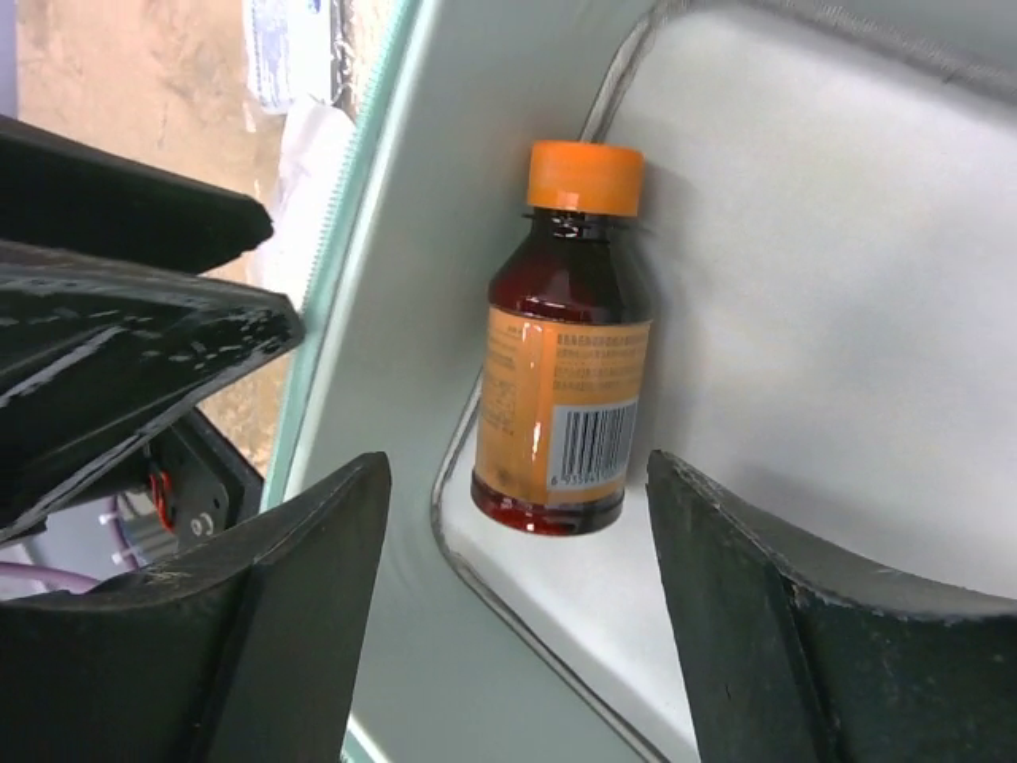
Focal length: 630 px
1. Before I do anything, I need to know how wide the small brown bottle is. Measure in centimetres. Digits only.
4.1
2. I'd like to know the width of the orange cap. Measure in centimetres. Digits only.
1.5
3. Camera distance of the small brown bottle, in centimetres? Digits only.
14.9
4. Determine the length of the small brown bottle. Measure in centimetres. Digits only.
9.7
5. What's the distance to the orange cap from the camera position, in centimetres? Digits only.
14.3
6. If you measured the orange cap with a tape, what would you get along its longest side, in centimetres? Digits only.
2.7
